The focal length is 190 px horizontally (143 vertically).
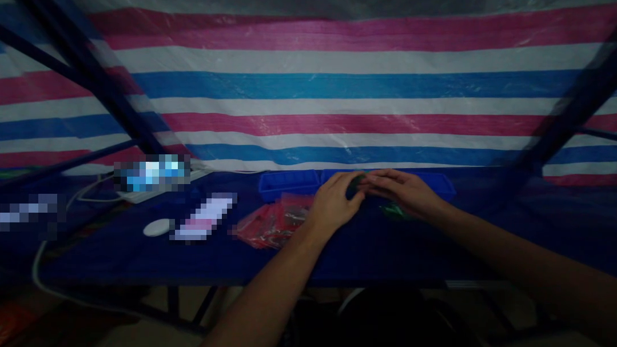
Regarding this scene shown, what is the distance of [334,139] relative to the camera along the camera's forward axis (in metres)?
0.58

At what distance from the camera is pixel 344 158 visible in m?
0.61

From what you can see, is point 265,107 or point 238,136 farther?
point 238,136

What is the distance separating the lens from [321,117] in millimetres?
543

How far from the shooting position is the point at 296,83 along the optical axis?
0.49 meters

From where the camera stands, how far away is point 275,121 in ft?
1.80

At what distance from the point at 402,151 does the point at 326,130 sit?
0.28 metres

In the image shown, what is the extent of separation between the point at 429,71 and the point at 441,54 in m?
0.05

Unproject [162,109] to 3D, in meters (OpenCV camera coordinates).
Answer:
(-0.416, -0.244, 0.558)

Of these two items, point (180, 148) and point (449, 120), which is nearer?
point (449, 120)

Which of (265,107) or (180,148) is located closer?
(265,107)

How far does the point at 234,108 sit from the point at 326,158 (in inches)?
13.15

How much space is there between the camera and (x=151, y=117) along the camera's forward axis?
575 millimetres

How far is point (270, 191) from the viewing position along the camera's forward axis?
0.45 m

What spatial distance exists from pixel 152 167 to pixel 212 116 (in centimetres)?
24.3

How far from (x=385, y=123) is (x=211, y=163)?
626 millimetres

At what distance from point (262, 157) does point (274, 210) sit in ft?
1.04

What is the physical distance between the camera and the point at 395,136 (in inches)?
22.76

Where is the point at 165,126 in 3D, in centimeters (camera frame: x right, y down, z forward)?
(-43.2, -19.2, 59.3)

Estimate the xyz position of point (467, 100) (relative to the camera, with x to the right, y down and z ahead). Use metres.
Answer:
(0.440, -0.269, 0.482)

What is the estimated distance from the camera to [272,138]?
0.58 m
